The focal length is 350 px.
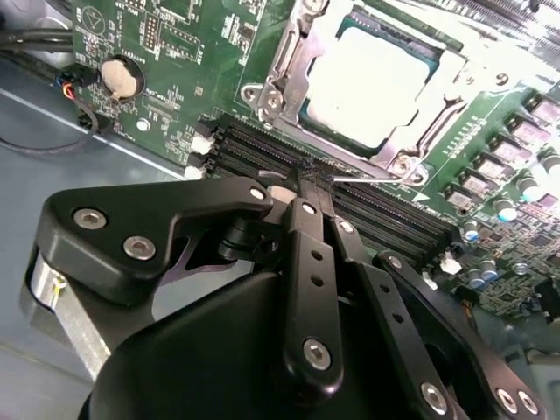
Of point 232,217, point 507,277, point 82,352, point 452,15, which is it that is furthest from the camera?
point 507,277

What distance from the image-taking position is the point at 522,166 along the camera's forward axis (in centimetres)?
16.0

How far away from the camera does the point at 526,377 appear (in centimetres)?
17.0

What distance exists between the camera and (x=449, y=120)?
15.1 centimetres

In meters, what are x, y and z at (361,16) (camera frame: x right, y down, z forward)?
(0.033, -0.075, 0.134)

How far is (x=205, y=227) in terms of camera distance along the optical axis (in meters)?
0.096

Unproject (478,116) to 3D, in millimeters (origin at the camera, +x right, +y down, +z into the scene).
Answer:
(88, -40, 151)

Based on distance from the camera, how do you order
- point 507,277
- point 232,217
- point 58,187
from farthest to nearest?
point 507,277 → point 58,187 → point 232,217

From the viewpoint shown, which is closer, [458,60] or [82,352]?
[82,352]

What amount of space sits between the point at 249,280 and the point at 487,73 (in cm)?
12.8

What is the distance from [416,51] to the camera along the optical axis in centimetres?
13.7

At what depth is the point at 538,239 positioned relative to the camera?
18.0cm

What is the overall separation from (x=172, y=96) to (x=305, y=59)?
7.6cm

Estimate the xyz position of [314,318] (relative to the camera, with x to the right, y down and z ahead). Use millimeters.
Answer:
(7, 22, 70)

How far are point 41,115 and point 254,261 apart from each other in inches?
6.76

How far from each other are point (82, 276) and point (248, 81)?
5.01 inches

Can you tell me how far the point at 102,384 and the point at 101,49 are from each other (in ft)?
0.583

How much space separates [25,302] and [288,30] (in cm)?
13.2

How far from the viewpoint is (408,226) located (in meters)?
0.193

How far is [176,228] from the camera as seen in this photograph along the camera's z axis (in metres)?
0.085

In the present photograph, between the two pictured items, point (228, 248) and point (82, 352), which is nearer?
point (82, 352)

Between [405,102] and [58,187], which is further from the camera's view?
[58,187]

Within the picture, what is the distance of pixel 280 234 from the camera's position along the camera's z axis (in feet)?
0.372
